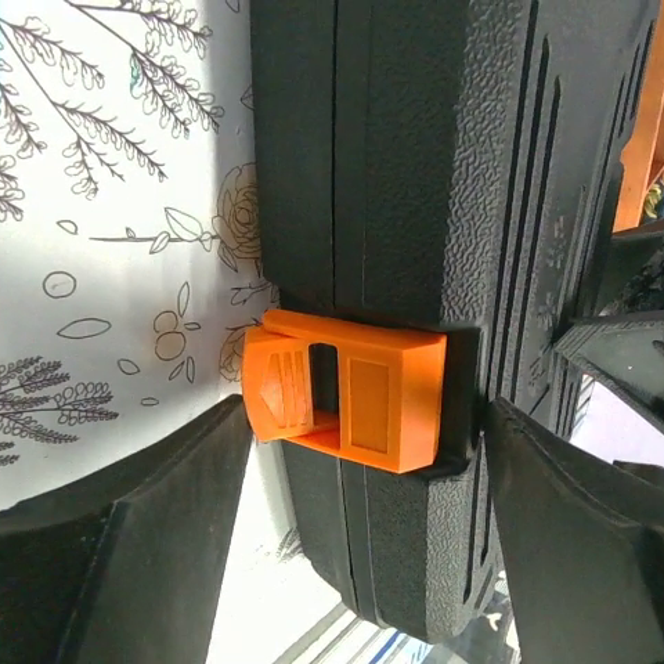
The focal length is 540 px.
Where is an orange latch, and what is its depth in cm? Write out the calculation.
Location: (385, 425)
Opposite edges: (242, 376), (440, 407)
Apparent size = √((440 - 242)² + (407 - 376)²) = 200 px
Actual size ≈ 5.0 cm
Distance from the camera = focal length · actual size / apparent size = 540 · 5.0 / 200 = 13.5 cm
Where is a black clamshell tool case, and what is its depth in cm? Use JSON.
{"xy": [440, 141], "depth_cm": 10.3}
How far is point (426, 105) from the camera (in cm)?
10.2
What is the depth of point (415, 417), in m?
0.13
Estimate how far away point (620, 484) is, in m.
0.09
